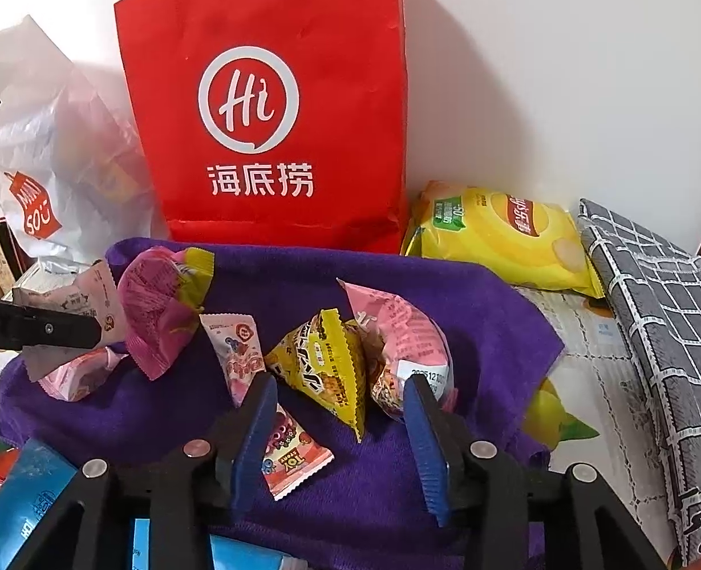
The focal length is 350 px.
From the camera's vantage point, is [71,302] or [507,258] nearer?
[71,302]

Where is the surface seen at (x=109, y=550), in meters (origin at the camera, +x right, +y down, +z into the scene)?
(-0.049, 0.054, 0.043)

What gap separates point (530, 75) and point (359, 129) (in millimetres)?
197

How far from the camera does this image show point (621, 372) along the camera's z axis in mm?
202

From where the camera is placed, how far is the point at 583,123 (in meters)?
0.275

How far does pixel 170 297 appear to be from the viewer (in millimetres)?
212

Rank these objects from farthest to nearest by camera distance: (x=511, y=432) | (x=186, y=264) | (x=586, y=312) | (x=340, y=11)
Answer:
(x=586, y=312)
(x=186, y=264)
(x=340, y=11)
(x=511, y=432)

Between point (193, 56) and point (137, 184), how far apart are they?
16.1 centimetres

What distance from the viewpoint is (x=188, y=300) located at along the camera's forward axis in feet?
0.729

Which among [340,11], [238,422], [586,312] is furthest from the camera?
[586,312]

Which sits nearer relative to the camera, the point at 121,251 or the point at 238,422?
the point at 238,422

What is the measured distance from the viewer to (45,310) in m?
0.129

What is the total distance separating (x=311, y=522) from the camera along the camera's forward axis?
0.466 feet

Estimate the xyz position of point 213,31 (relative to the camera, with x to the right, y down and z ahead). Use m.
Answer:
(-0.096, -0.181, 0.187)

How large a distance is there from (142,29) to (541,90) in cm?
35.6

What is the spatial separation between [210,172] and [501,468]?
28.3cm

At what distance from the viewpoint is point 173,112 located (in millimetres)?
234

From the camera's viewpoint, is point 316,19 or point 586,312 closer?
point 316,19

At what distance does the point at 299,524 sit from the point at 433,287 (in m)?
0.182

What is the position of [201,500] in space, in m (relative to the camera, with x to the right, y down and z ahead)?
(-0.033, 0.048, 0.062)

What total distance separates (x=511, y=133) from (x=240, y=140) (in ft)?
0.834

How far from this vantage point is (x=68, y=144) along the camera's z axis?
9.20 inches

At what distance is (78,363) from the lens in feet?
0.614
